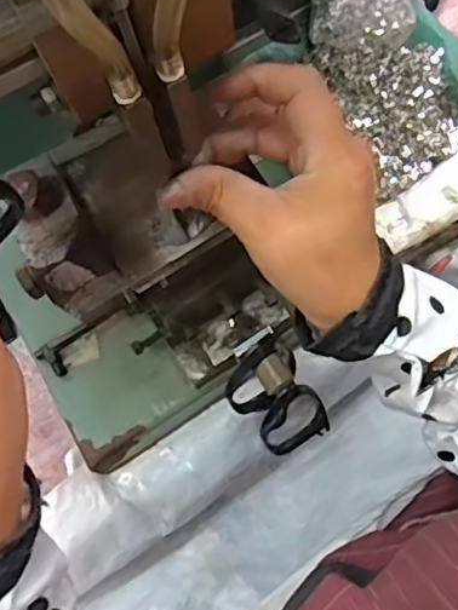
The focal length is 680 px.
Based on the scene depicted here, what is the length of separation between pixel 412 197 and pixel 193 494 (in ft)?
0.782

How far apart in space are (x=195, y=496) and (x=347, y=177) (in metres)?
0.276

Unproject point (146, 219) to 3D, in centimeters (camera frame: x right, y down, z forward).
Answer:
(-3.7, -4.1, 31.3)

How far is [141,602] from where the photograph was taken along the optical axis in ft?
1.753

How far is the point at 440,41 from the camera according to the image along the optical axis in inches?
17.91

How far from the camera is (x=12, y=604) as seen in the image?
0.223 meters

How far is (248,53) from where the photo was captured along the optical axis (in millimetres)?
460

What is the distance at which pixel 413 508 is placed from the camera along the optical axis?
0.541 m

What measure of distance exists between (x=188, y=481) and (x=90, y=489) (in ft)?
0.202

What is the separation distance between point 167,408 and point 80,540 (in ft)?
0.303

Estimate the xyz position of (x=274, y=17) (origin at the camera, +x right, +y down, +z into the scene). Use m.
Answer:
(0.028, -0.179, 0.394)

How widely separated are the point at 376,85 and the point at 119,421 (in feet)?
0.914

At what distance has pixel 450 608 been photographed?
0.938 feet

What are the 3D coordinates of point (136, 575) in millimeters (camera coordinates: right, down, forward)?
(-66, 194, 552)

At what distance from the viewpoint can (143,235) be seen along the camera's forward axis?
312mm

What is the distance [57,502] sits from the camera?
1.441ft

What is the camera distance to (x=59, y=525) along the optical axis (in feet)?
1.435

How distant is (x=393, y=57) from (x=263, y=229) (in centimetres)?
25.0
